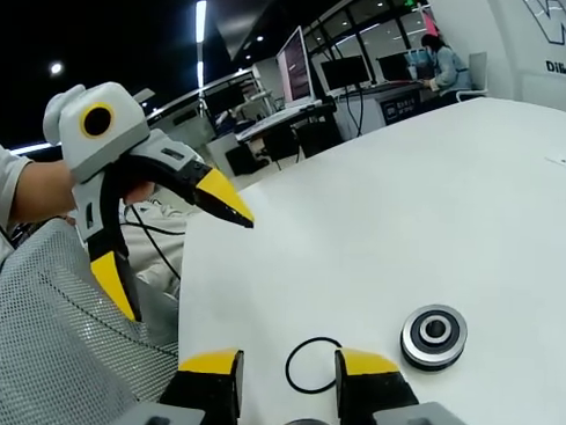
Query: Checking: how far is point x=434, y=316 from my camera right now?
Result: about 115mm
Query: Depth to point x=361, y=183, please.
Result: about 356mm
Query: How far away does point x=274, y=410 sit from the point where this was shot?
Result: about 117mm
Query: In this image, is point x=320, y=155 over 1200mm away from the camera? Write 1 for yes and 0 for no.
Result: 0
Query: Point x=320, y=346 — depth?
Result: about 152mm
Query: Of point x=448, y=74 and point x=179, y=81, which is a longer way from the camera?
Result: point x=179, y=81
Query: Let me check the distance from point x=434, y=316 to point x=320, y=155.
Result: about 498mm
